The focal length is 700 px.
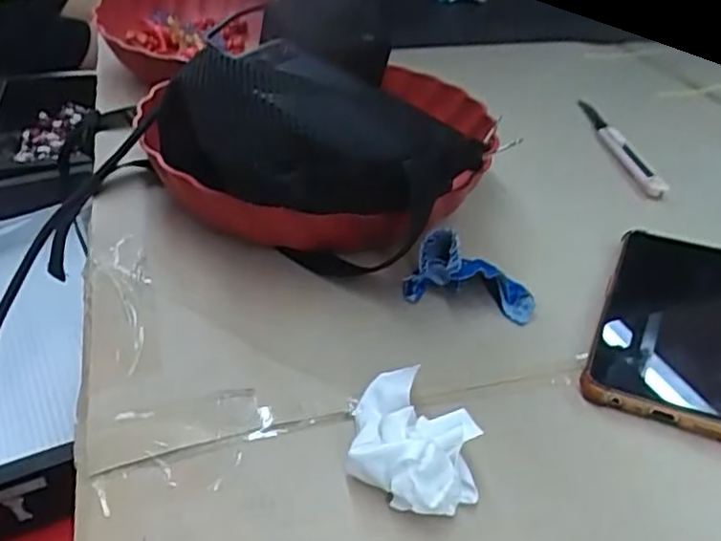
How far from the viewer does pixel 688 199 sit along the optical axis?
68.4 cm

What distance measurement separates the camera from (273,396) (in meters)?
0.33

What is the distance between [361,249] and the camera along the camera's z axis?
0.42 meters

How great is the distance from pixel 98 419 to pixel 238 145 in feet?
0.52

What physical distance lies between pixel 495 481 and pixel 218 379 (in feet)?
0.45

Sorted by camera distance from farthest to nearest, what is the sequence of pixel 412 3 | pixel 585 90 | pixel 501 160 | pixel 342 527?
1. pixel 412 3
2. pixel 585 90
3. pixel 501 160
4. pixel 342 527

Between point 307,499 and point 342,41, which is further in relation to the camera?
point 342,41

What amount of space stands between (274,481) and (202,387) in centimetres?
6.6

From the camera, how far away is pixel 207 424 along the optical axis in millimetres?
320

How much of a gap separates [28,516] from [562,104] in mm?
576

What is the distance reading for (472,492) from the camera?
11.31 inches

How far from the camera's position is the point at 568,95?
2.186 feet

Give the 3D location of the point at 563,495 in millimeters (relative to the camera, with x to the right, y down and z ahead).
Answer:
(86, 95, 297)

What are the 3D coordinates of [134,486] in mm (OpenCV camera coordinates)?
(-97, 93, 300)

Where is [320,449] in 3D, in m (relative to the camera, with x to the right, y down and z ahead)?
(-0.018, 0.079, 0.310)

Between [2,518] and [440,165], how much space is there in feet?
1.42

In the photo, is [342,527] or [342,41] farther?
[342,41]

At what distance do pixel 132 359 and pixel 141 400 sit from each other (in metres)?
0.03

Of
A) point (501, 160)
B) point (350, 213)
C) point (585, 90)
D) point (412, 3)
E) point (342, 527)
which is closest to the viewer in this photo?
point (342, 527)

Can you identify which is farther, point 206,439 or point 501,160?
point 501,160

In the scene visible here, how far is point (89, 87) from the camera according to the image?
1.03 m

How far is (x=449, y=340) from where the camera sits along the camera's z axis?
37.4 cm

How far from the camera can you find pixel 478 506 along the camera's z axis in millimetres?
289
